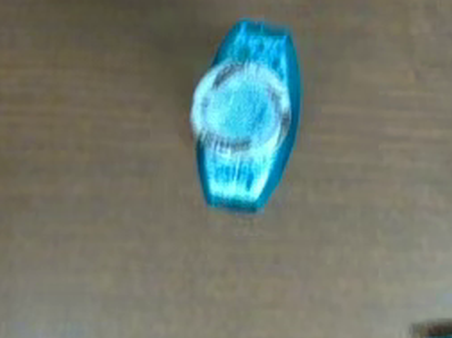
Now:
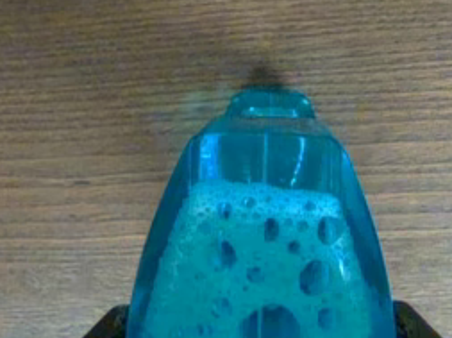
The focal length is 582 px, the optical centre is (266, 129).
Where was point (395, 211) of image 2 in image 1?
[330, 146]
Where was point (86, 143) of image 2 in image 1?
[155, 86]
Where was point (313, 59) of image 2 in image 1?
hidden
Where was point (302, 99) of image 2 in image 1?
hidden
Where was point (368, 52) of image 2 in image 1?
[323, 53]
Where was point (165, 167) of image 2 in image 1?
hidden
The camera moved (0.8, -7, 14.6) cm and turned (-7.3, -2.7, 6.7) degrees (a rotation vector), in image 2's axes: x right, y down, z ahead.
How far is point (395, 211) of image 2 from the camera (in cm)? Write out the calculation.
Match in image 1: (330, 146)
Lens distortion: small
With the camera's turn undone = (330, 146) rotated by (7.3, 2.7, -6.7) degrees = (356, 62)
Shift in y = 62 - 211 = -149 px
Pixels from centre = 62 - 129 = -67 px
Depth = (focal length · move down - pixels from centre · move ahead) / shift = (582 · (-7) - (-67) · 14.6) / (-149) = (-4074 - (-978.2)) / (-149) = -3095.8 / (-149) = 20.8 cm
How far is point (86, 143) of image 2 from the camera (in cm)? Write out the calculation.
Match in image 1: (155, 86)
Lens distortion: small
With the camera's turn undone = (155, 86) rotated by (7.3, 2.7, -6.7) degrees = (173, 23)
Shift in y = 23 - 143 = -120 px
Pixels from centre = 23 - 129 = -106 px
Depth = (focal length · move down - pixels from centre · move ahead) / shift = (582 · (-7) - (-106) · 14.6) / (-120) = (-4074 - (-1547.6)) / (-120) = -2526.4 / (-120) = 21.1 cm
